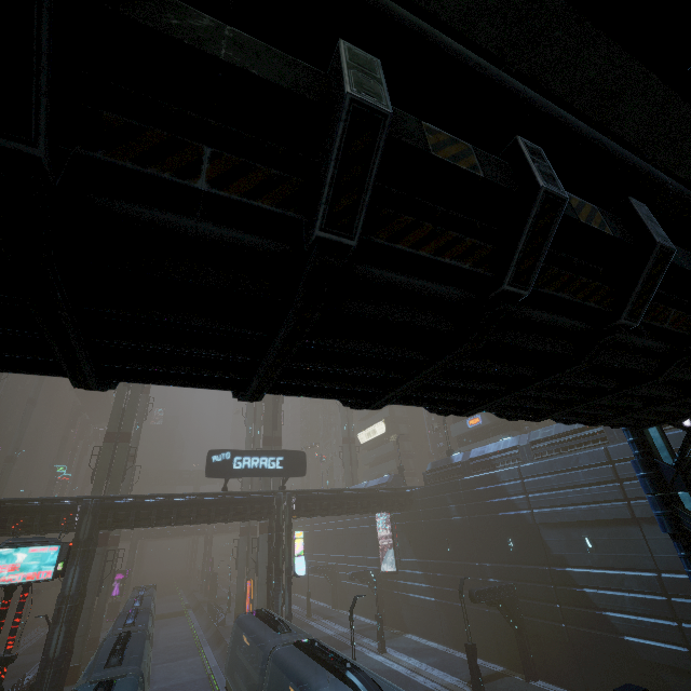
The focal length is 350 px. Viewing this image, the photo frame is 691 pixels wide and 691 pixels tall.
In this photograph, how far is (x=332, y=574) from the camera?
1807 inches

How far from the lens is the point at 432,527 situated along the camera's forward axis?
31.0 metres

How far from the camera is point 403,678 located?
2272cm

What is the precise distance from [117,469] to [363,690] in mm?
33061

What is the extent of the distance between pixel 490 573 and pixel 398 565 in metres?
12.2

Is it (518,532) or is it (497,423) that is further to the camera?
(497,423)

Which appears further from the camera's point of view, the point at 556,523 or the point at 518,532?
the point at 518,532

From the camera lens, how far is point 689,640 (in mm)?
15328

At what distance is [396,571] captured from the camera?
34.0m

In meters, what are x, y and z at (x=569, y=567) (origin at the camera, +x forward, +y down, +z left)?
(20.59, 13.23, -13.35)

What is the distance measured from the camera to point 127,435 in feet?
115

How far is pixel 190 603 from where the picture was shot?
6334cm

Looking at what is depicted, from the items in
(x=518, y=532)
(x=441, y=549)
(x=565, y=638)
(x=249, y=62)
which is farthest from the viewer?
(x=441, y=549)

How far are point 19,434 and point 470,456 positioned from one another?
6503 cm

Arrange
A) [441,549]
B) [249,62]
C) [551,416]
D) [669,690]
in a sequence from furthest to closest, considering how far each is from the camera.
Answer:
[441,549], [669,690], [551,416], [249,62]

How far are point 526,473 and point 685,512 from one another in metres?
19.3

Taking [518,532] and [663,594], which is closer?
[663,594]

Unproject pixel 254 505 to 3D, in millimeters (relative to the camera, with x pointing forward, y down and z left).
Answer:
(28297, 13132, 7472)

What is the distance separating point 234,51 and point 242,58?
5 centimetres

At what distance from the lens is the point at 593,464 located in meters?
19.8

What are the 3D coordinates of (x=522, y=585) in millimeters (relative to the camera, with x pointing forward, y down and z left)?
(22656, 15753, -11576)

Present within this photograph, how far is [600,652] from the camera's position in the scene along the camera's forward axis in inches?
725

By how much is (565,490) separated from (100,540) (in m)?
37.2
